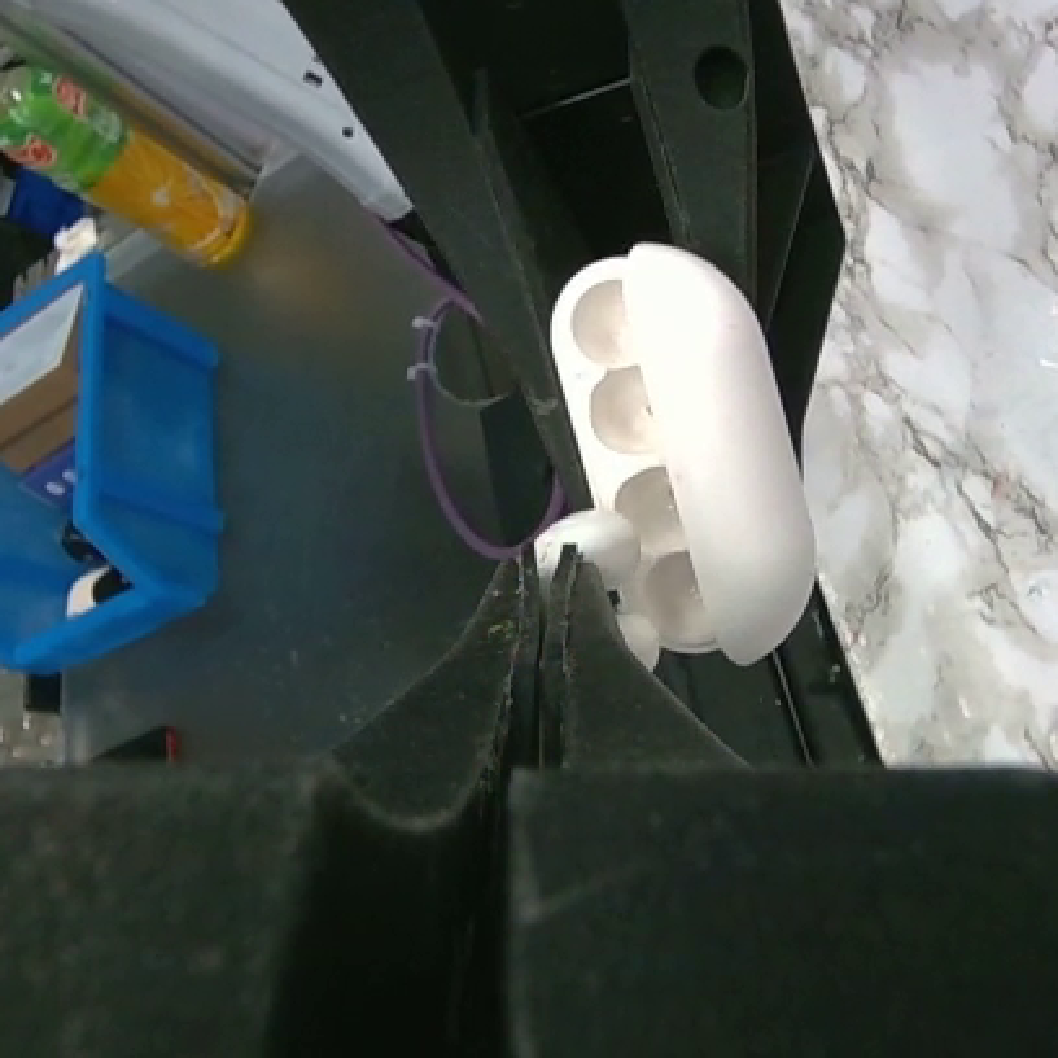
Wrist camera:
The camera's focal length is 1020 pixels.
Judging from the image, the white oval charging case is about 6.3 centimetres long.
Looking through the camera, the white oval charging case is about 14.7 centimetres away.
